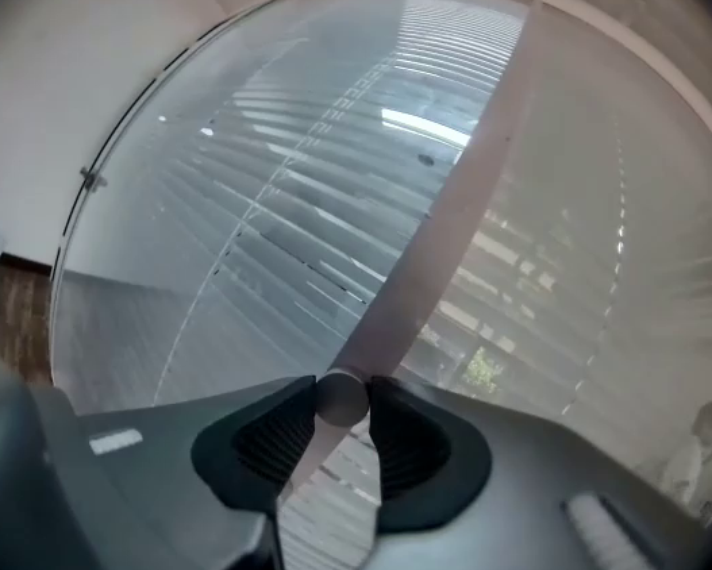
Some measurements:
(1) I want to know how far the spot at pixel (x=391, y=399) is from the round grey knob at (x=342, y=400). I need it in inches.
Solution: 1.2 in.
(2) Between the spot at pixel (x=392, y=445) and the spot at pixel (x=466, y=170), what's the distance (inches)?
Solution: 6.1 in.
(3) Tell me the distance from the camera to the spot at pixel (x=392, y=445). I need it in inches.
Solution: 3.0 in.
